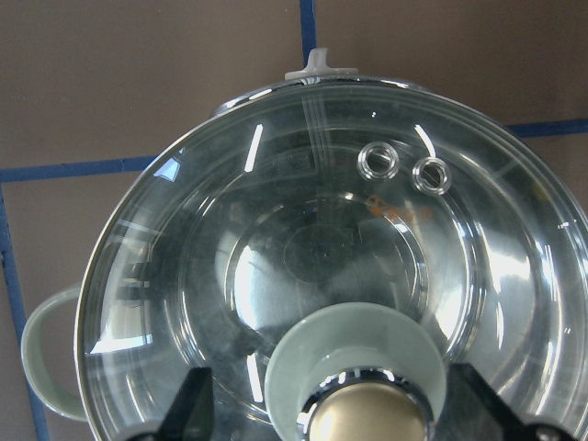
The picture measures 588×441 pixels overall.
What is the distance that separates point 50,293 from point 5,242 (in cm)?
5.0

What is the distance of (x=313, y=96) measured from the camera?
0.180 meters

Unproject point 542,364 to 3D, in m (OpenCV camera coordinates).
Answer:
(0.119, 0.072, 0.207)

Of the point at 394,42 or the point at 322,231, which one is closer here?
the point at 322,231

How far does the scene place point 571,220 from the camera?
181mm

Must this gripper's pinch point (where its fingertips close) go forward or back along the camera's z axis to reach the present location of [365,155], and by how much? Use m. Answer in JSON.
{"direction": "forward", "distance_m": 0.053}

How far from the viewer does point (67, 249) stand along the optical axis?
0.319m

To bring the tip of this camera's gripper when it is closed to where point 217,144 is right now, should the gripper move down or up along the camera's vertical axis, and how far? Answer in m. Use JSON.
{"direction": "up", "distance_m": 0.092}

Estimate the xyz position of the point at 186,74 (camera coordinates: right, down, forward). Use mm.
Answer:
(-79, -100, 298)

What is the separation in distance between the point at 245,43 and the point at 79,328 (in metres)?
0.211

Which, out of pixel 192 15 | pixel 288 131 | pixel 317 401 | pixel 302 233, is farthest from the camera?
pixel 192 15

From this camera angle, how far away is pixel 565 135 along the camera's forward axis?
0.308 meters

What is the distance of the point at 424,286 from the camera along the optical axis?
10.55 inches

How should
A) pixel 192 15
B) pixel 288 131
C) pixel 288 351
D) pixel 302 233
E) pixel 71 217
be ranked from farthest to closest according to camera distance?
pixel 71 217 > pixel 192 15 > pixel 302 233 > pixel 288 131 > pixel 288 351

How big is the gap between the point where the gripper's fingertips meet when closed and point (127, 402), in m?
0.106

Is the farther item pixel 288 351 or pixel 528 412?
pixel 528 412

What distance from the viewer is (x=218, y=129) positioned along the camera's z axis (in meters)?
0.181

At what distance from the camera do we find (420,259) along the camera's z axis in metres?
0.266

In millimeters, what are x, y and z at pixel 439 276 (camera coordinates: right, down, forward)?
(86, 36, 260)

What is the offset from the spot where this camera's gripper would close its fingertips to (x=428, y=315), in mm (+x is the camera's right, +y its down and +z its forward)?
(70, 2, 107)

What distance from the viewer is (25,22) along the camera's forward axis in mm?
291

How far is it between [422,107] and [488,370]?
0.151 m

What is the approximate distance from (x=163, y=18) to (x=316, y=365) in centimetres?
25.7

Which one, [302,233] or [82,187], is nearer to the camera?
[302,233]

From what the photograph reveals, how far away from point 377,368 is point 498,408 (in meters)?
0.037

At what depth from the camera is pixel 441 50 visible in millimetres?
297
